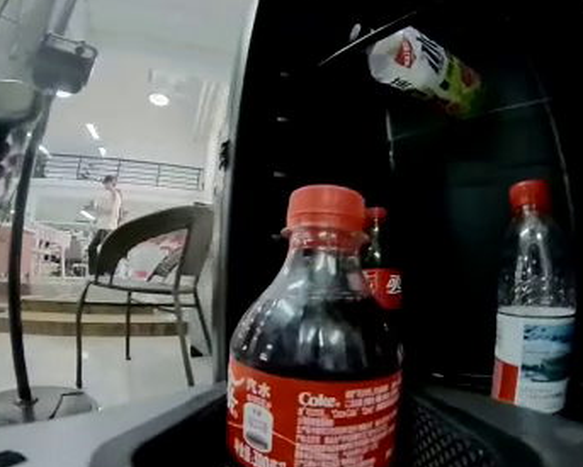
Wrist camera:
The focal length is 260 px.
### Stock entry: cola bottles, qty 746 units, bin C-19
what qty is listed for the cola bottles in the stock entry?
The entry lists 746 units.

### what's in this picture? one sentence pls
A red-capped Coke bottle sits close to the camera with other bottles in a dark compartment behind it, and a bright indoor space with a chair is visible to the left.

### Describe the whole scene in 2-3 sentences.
The right side is a dark, black-walled compartment holding several bottles, including a cola bottle with a red label up front, a clear bottle with a red cap, and a white and green container near the top. The left side opens onto a bright room with a dark chair, a few steps and a railing on an upper level. A person is standing in the background.

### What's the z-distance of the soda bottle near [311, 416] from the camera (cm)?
About 6.5cm

